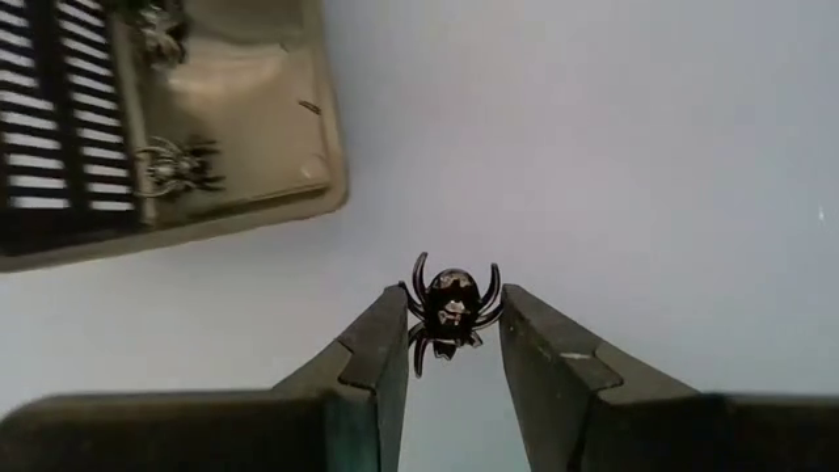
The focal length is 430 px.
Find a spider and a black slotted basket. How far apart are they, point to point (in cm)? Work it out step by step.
Spider: at (178, 164), depth ≈ 17.5 cm
Black slotted basket: at (68, 175), depth ≈ 15.1 cm
Offset in the image plane ≈ 2.7 cm
Depth offset = 17.5 - 15.1 = 2.4 cm
Straight-line distance = √(offset in the image plane² + depth offset²) = √(2.7² + 2.4²) = 3.6 cm
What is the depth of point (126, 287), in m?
0.184
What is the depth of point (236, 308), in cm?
17.8
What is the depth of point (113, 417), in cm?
3.5
